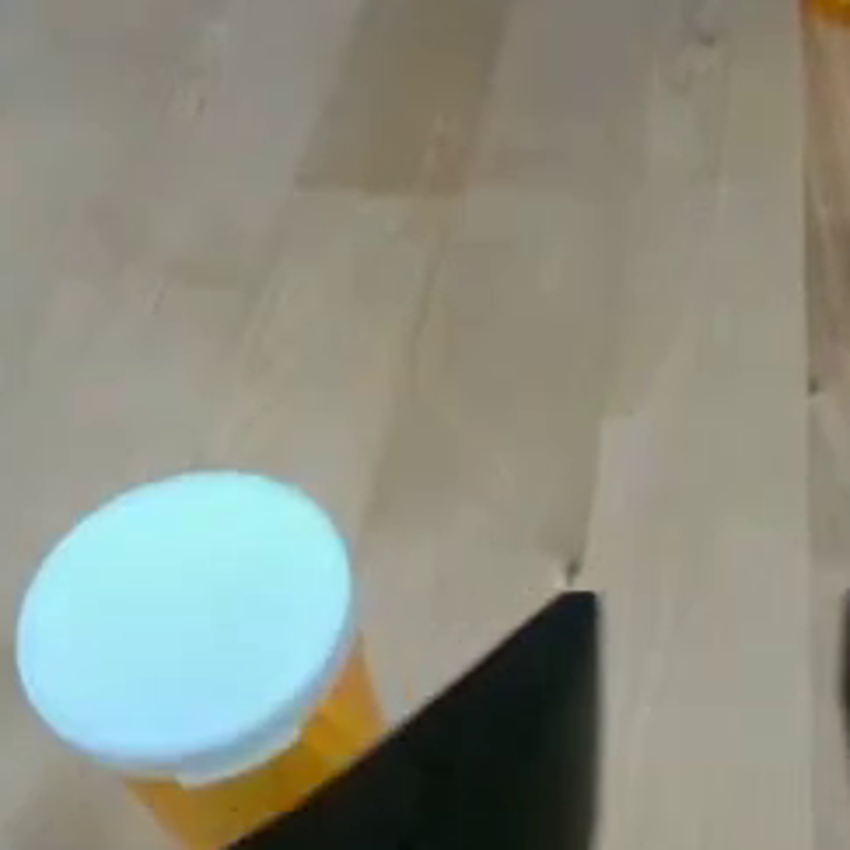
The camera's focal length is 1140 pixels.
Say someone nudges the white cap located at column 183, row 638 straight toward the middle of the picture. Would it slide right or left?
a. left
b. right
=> b.
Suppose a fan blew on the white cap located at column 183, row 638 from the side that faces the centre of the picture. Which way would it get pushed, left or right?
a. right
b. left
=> b.
